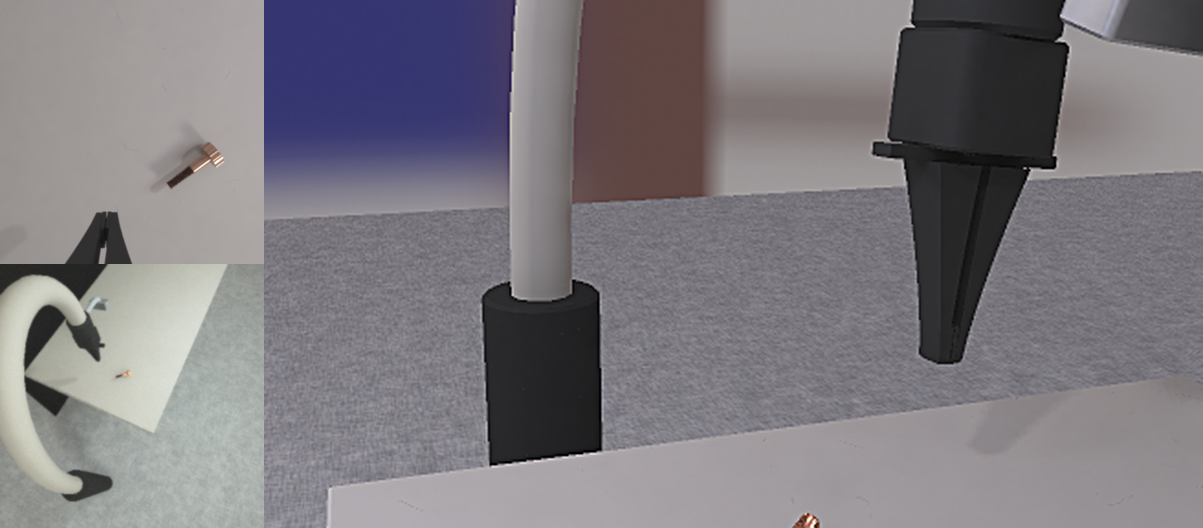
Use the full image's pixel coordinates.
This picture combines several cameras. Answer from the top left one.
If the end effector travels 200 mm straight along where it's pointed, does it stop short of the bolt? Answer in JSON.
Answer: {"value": false}
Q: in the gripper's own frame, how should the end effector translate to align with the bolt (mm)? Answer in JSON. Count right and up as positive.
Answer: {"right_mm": 80, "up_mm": 10}
